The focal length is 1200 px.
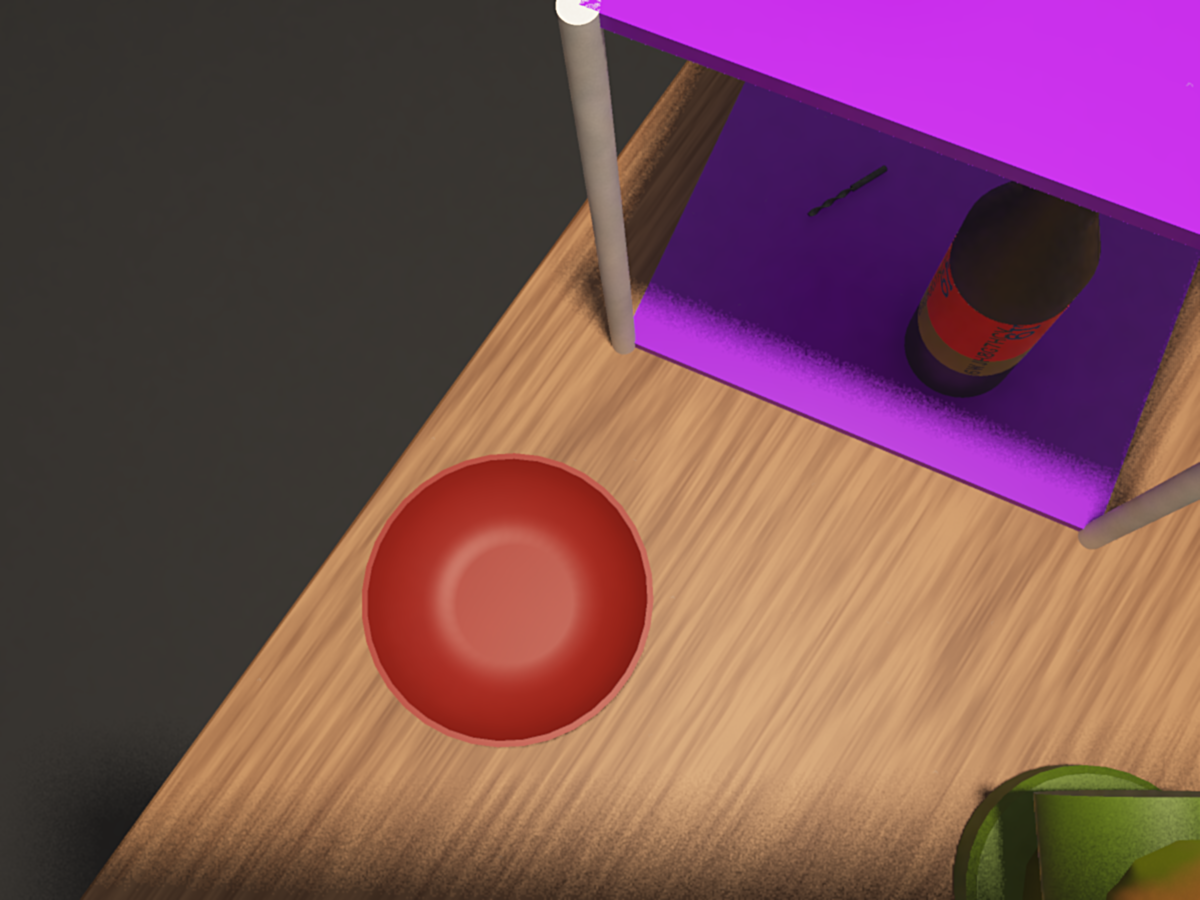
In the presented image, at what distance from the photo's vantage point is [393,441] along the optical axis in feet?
5.07

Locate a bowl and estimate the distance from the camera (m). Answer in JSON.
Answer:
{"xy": [507, 600], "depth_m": 0.646}

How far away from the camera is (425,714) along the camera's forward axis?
0.60 m

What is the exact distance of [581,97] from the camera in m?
0.41

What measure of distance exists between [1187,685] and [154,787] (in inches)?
48.22

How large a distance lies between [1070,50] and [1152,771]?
1.319 ft

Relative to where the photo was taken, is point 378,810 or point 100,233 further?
point 100,233

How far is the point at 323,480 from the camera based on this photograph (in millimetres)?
1538

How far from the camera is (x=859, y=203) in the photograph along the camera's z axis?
684 mm

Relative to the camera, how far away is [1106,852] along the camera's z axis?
466 millimetres

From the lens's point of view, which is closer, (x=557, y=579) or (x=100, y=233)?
(x=557, y=579)

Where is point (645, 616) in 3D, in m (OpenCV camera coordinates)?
(0.023, 0.084, 0.609)

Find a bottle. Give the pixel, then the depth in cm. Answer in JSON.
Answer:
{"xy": [1000, 288], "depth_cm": 51.7}

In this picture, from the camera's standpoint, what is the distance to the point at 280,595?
1.51 meters

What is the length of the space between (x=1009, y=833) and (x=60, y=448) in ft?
4.46

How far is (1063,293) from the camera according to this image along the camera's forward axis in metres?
0.51

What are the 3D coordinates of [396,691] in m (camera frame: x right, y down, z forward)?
(-0.103, 0.122, 0.607)

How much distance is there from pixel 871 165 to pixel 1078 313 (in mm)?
142
